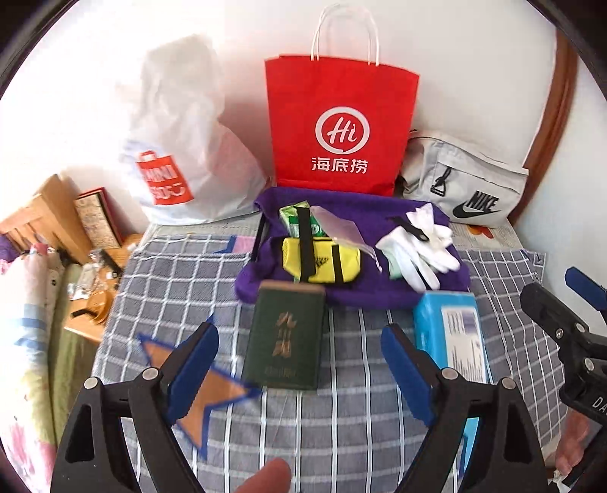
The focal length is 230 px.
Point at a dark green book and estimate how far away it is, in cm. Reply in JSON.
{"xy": [283, 350], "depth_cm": 22.7}
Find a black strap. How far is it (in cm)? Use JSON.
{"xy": [306, 247], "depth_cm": 32.3}
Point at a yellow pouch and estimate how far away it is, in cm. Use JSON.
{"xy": [338, 262], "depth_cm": 32.4}
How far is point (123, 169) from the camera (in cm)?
30.6
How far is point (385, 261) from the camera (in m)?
0.36
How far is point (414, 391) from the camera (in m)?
0.07
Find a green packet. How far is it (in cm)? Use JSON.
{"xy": [287, 212], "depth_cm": 37.7}
